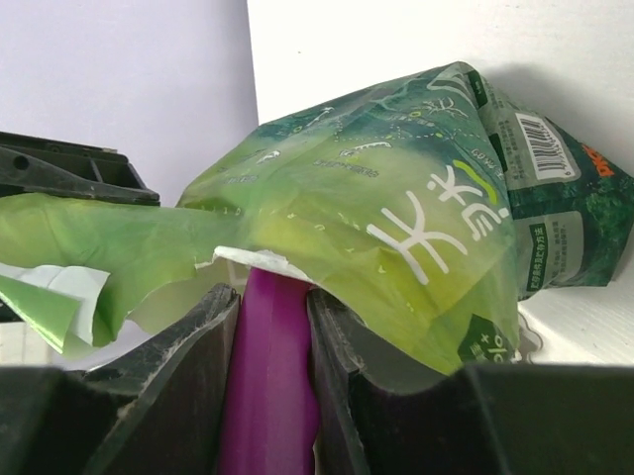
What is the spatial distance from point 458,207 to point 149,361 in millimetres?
123

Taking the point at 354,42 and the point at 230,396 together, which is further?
the point at 354,42

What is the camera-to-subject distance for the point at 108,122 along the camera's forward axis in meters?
0.63

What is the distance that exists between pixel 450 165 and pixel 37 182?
0.21 meters

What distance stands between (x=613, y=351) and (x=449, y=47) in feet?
0.72

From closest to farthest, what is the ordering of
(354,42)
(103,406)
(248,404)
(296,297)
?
(103,406)
(248,404)
(296,297)
(354,42)

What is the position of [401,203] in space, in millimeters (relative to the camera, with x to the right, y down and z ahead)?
(29, -12, 151)

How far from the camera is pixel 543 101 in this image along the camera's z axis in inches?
10.04

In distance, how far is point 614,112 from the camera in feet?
0.73

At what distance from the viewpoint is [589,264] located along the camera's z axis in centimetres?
23.0

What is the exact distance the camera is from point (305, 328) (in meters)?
0.12

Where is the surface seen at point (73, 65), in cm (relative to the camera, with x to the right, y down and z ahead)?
(-34.6, -24.5, 57.4)

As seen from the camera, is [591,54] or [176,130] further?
[176,130]

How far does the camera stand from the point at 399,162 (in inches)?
6.65

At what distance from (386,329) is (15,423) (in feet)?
0.35

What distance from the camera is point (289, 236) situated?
5.52 inches

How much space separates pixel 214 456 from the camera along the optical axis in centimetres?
8.2

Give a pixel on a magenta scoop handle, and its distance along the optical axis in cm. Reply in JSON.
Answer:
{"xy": [274, 366], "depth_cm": 10.1}
